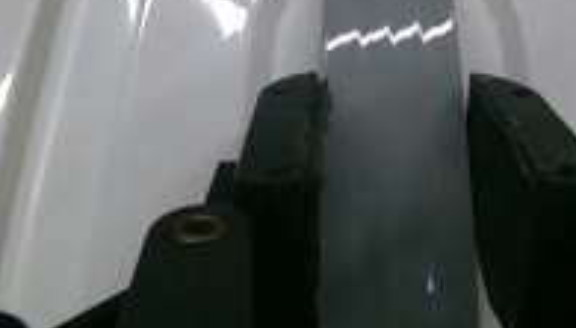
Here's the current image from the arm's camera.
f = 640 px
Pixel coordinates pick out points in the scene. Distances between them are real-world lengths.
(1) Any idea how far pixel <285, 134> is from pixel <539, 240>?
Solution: roughly 0.036 metres
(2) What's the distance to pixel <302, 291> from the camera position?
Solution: roughly 0.085 metres
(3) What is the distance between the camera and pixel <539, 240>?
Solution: roughly 0.076 metres
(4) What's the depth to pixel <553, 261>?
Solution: roughly 0.078 metres
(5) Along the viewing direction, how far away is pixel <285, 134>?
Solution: roughly 0.089 metres
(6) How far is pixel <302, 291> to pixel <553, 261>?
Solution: roughly 0.032 metres
